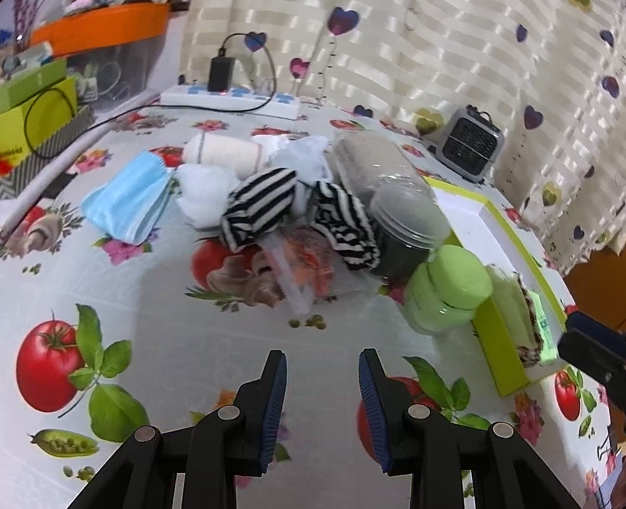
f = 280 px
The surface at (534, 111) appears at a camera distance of 47.8 centimetres.
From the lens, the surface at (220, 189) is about 21.5 centimetres away.
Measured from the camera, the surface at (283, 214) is 21.1 centimetres away.
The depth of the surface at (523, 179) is 56.6 centimetres.
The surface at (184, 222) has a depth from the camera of 23.1 centimetres.
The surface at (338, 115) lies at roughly 55.6 centimetres from the camera.
